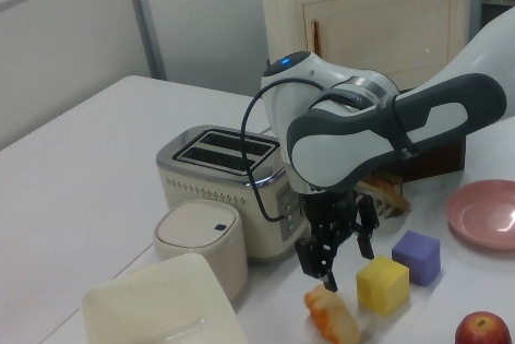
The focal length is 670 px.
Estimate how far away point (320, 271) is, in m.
0.939
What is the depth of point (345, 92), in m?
0.780
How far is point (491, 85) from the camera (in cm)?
64.5
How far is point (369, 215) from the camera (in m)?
0.995
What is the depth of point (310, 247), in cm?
91.6
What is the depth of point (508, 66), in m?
0.644
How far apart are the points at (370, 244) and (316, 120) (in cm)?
33.3
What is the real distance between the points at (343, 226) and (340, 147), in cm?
26.1
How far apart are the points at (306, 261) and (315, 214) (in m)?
0.072
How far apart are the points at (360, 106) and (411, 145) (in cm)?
9.6
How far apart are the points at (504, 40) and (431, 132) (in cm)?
11.4
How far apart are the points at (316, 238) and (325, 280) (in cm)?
7.0
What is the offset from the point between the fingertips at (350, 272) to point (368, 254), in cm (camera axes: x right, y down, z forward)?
2.7, -2.4, 1.4
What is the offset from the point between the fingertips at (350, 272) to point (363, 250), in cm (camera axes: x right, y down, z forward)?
2.1, -3.1, 1.7
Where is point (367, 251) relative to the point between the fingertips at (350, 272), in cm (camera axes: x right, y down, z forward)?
2.6, -3.0, 1.2
